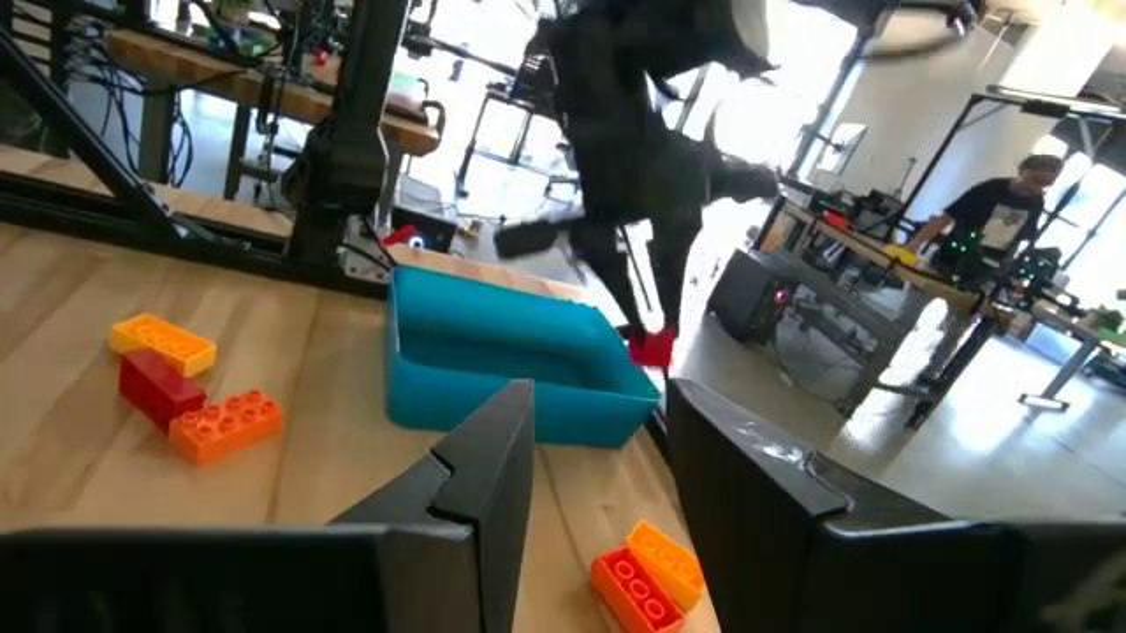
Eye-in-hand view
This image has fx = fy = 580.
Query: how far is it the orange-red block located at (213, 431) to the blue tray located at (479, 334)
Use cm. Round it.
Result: 31 centimetres
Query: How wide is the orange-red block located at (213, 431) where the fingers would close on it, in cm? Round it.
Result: 3 centimetres
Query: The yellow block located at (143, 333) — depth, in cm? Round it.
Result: 43 centimetres
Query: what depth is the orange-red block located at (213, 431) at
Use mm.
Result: 377 millimetres
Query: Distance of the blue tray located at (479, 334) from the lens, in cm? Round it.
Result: 65 centimetres
